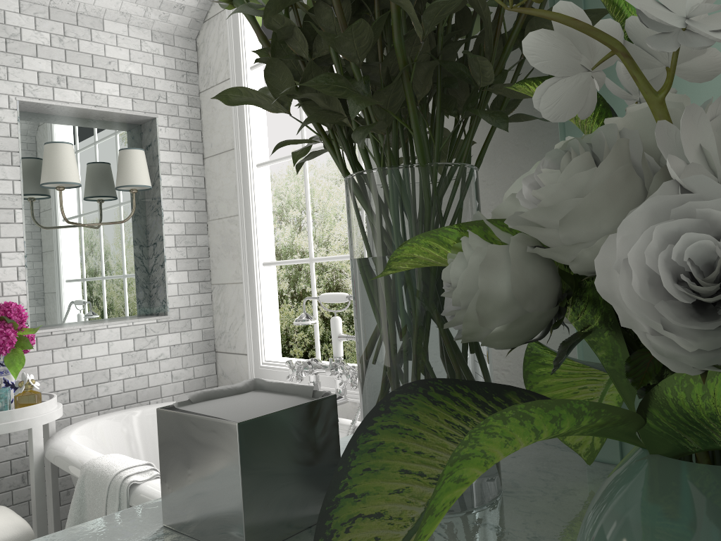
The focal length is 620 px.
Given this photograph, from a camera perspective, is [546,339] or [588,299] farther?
[546,339]

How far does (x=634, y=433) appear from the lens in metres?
0.36

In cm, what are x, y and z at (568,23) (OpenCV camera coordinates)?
(10, -11, 31)

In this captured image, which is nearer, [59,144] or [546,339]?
[546,339]

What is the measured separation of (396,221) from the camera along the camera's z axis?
0.55m

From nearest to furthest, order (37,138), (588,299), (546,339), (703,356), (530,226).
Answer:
1. (703,356)
2. (530,226)
3. (588,299)
4. (546,339)
5. (37,138)

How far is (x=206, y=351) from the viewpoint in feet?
11.6

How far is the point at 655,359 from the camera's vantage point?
357mm

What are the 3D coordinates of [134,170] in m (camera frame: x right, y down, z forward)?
(-1.16, -0.38, 3.21)

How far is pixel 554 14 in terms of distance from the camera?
314 millimetres

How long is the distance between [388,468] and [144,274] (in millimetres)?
3391

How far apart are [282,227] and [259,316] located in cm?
825

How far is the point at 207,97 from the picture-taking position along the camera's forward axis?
3.57 m

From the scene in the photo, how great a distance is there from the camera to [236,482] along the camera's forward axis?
488 millimetres

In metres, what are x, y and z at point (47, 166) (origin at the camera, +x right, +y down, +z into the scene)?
(-1.48, -0.37, 2.95)

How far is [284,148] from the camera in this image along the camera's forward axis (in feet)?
37.2

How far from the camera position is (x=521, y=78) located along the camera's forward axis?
2.54 feet

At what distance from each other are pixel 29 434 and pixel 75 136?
1.60 m

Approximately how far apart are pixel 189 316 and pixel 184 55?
4.89 ft

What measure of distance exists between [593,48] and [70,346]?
3.16m

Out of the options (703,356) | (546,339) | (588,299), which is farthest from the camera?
(546,339)

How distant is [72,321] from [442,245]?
322cm

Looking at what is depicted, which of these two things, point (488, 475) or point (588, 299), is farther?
point (488, 475)
